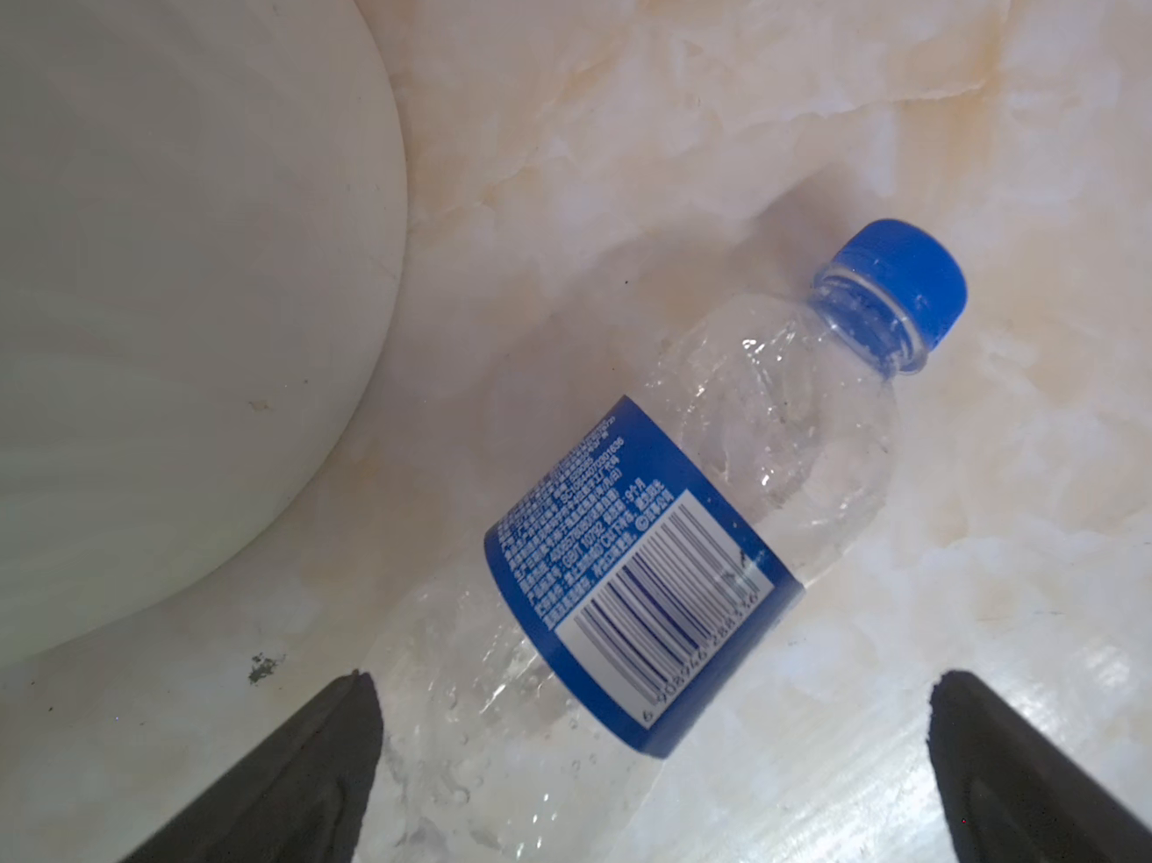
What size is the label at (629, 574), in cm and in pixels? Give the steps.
True size ≈ 5.0 cm
Edge pixels: (539, 483), (729, 675)
Size in the image = sqrt((729 - 539)^2 + (675 - 483)^2) = 270 px
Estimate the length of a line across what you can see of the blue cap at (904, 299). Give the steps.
True size ≈ 2.9 cm
Edge pixels: (845, 246), (944, 335)
Size in the image = sqrt((944 - 845)^2 + (335 - 246)^2) = 133 px
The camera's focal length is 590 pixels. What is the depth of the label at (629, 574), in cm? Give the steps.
Depth = focal length * true size / size in the image = 590 * 5.0 / 270 = 10.9 cm
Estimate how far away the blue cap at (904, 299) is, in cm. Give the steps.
Depth = focal length * true size / size in the image = 590 * 2.9 / 133 = 12.9 cm
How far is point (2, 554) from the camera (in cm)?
8.6
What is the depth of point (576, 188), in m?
0.17
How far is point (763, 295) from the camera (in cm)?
16.4
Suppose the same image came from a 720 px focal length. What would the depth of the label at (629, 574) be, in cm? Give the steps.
Depth = focal length * true size / size in the image = 720 * 5.0 / 270 = 13.3 cm
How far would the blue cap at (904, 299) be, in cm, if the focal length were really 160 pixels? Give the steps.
Depth = focal length * true size / size in the image = 160 * 2.9 / 133 = 3.5 cm
